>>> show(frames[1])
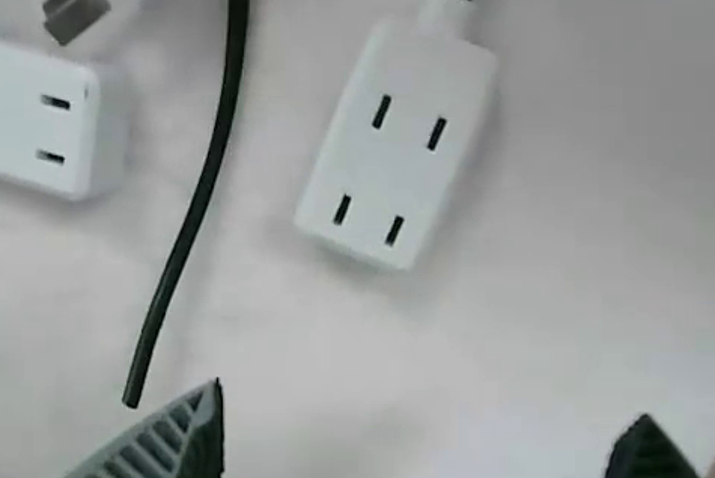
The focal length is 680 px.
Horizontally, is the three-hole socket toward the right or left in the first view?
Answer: left
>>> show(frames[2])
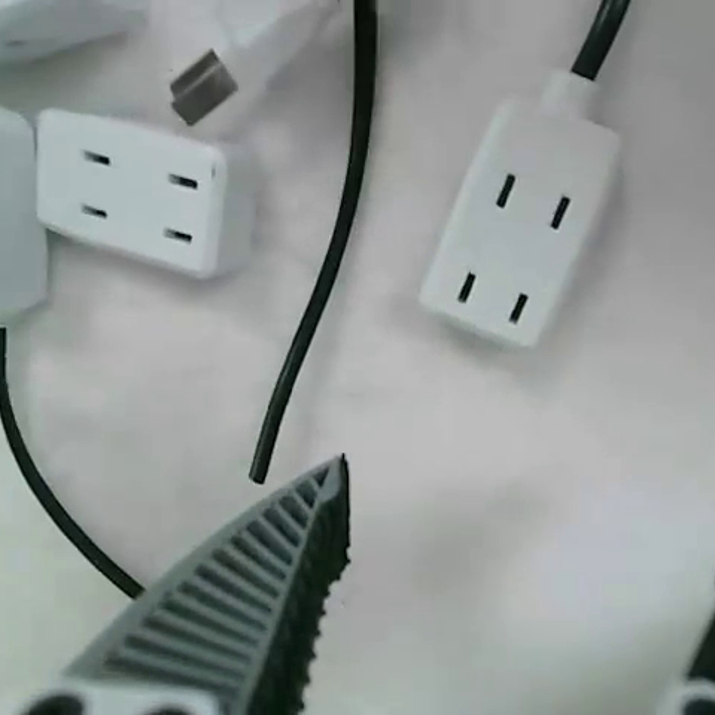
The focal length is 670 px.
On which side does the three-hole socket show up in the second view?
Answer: left
